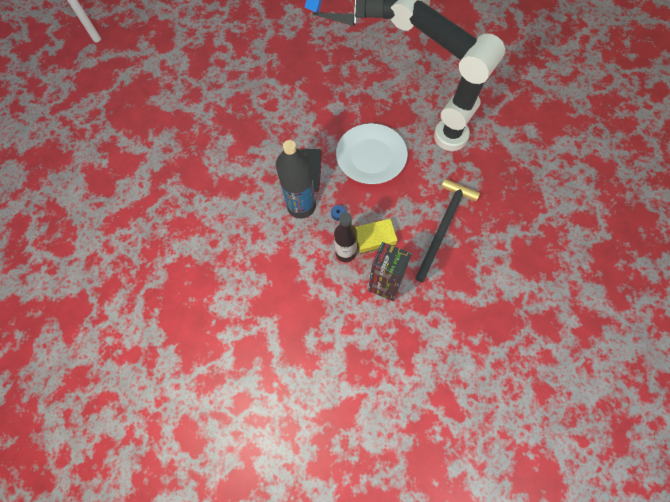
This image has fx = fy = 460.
(1) Guess how far the hammer at column 445, row 224 is from the lens. [feet] A rough figure will do.
Solution: 4 ft
(2) what is distance of the sponge at column 375, row 235 to the camera
[feet] A rough figure will do.
Solution: 4 ft
(3) Distance from the box at column 388, row 270 to the hammer at column 445, row 224? [feet] A rough figure will do.
Solution: 1 ft
(4) How far is the bottle at column 345, row 238 from where the picture was taken? [feet] A rough figure will do.
Solution: 4 ft
